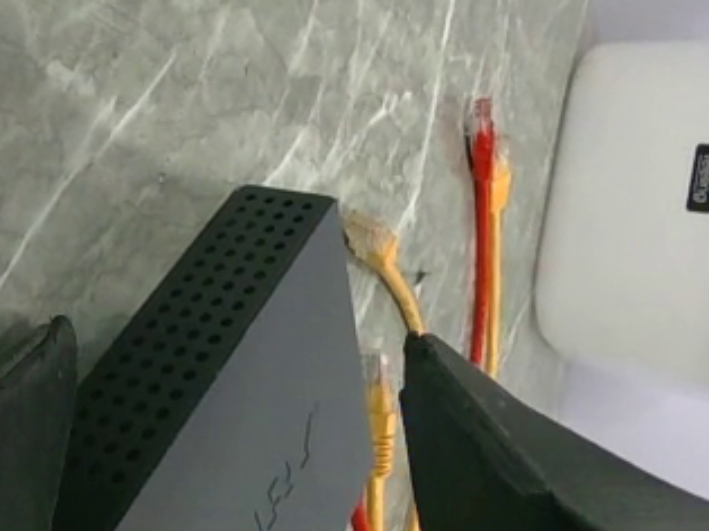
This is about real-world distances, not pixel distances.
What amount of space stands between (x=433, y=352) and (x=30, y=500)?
6.2 cm

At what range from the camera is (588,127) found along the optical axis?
62.9 centimetres

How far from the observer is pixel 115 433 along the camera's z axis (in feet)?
0.49

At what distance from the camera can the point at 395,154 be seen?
1.046ft

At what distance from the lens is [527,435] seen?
3.94 inches

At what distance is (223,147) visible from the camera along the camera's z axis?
20.4 cm

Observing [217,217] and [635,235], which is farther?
[635,235]

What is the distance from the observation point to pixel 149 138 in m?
0.18

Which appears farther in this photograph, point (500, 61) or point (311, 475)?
point (500, 61)

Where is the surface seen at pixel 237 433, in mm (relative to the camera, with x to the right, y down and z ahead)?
(-22, 32, 167)

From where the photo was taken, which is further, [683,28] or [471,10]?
[683,28]

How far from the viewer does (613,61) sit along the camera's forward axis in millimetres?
639

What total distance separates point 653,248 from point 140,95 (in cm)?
48.2

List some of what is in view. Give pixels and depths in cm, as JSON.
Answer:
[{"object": "matte-black switch box", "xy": [205, 529], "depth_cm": 15.9}]

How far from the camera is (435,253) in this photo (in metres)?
0.39

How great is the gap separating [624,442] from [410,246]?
0.66 m

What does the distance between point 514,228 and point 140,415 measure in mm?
410

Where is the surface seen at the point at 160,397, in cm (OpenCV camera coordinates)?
(-3.4, 2.3, 15.5)
